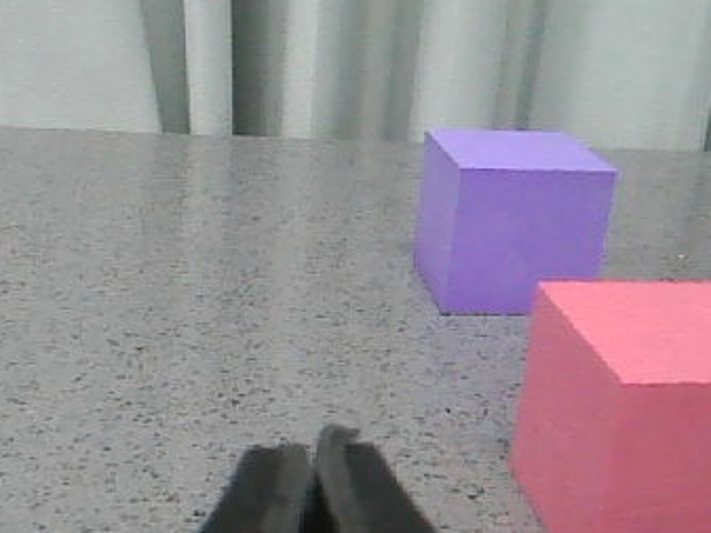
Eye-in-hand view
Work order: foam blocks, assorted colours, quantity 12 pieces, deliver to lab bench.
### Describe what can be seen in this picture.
A purple cube and a pinkish-red cube sit on a speckled grey surface in front of a pale curtain, with dark gripper tips at the bottom edge.

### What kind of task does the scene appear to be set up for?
Probably picking up or moving blocks

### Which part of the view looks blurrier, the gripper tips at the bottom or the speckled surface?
The gripper tips

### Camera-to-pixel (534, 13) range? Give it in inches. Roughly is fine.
27

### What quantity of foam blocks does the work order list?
12 pieces

